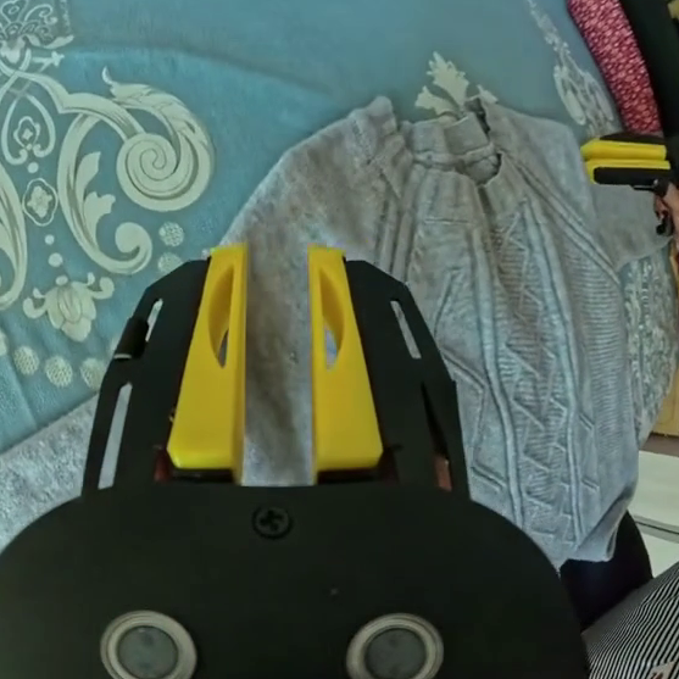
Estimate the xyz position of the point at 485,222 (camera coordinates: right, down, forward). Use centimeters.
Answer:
(15.3, -11.1, 32.4)

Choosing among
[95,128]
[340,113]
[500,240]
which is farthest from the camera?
[500,240]

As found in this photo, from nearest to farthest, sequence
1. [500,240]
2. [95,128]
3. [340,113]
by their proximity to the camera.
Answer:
1. [95,128]
2. [340,113]
3. [500,240]

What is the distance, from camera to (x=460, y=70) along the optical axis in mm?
320

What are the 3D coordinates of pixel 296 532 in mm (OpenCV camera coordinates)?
(-6, 33, 54)

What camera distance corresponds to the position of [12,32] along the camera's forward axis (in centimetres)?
11.9

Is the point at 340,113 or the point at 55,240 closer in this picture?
the point at 55,240

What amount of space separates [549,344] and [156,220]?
0.429 m

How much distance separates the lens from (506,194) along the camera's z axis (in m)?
0.337

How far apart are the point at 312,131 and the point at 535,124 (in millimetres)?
329

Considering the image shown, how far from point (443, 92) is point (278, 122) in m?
0.206

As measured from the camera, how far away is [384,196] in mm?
264

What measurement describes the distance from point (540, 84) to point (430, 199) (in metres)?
0.369

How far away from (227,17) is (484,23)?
15.46 inches

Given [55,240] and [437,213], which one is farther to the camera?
[437,213]

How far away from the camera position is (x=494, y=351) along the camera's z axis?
337mm

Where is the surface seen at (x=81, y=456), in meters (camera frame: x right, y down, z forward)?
(-0.171, 0.092, 0.190)

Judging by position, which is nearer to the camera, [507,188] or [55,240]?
[55,240]

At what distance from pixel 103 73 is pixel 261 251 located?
20.5cm

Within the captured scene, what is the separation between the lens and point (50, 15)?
0.133 metres

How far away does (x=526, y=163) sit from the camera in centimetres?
35.1

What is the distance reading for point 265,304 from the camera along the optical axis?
225mm

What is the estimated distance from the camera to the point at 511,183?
0.340 m
